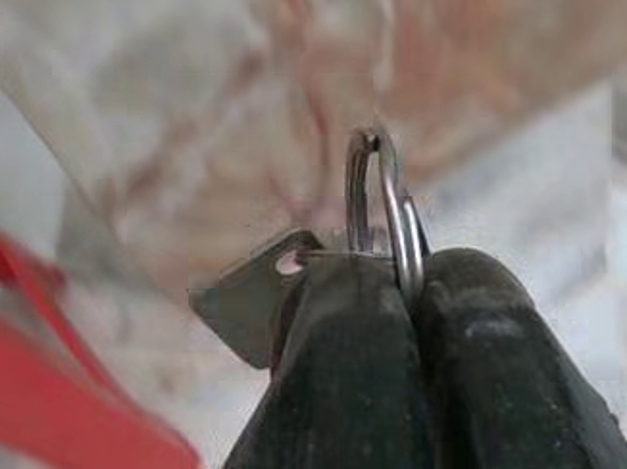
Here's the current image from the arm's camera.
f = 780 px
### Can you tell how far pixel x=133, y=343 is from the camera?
Approx. 87.1 cm.

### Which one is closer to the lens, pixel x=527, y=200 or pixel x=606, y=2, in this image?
Pixel x=606, y=2.

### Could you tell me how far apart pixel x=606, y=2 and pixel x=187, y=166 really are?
Approx. 32.5 cm.

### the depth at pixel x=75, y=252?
Approx. 94.2 cm.

